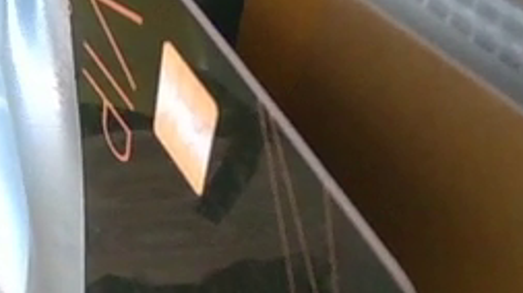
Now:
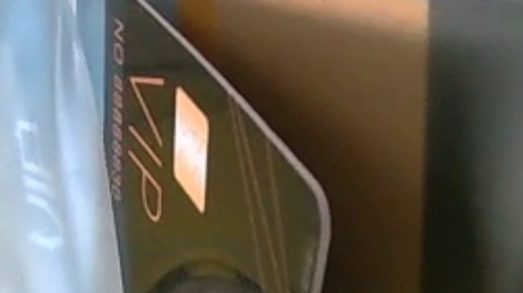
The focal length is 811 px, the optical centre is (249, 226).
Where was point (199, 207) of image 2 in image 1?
moved
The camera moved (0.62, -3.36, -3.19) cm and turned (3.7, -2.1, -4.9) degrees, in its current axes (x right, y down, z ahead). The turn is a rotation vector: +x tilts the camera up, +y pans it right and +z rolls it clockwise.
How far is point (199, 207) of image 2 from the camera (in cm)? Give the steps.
In image 1: it moved, so can't triangulate
Depth by eye ≈ 8.8 cm
